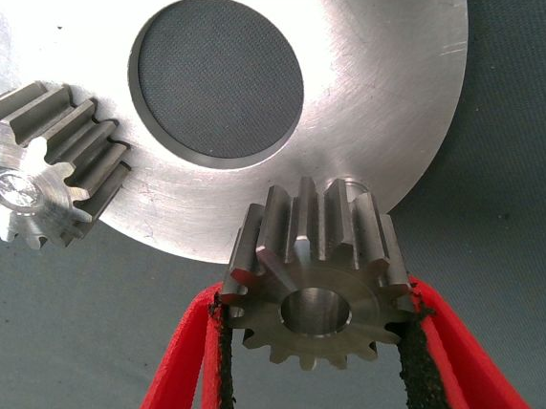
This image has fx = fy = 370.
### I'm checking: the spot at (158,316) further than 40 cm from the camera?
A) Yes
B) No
B

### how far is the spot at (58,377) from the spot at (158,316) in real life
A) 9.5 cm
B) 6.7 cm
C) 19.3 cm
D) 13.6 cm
A

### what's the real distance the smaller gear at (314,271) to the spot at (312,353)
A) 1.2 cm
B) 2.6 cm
B

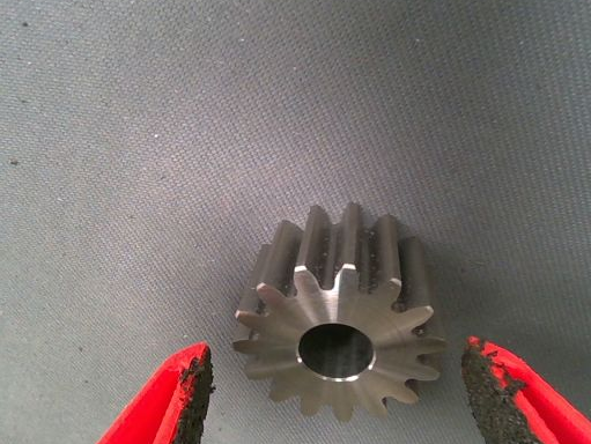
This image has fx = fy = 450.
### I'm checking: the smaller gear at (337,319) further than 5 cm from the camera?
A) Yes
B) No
A

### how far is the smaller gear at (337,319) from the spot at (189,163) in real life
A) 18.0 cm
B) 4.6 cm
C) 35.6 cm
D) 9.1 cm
B

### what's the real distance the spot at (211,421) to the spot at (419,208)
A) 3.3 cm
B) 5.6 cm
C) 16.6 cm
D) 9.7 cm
D

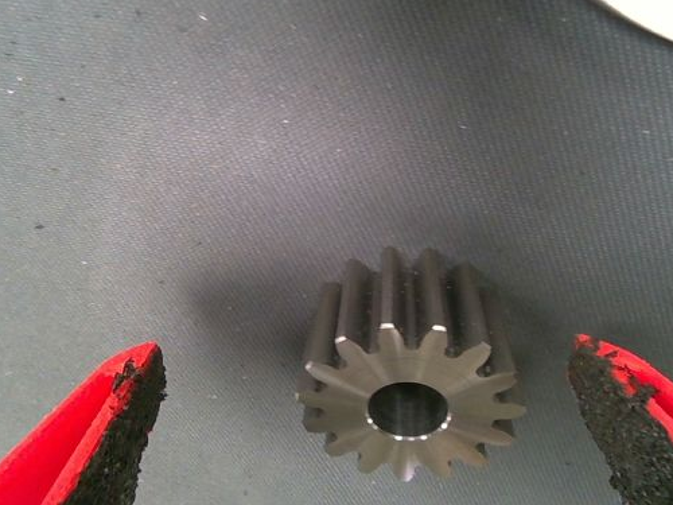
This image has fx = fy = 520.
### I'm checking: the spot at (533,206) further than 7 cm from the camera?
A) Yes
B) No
A

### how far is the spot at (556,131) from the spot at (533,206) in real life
1.5 cm

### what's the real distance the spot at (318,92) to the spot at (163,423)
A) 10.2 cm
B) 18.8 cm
A

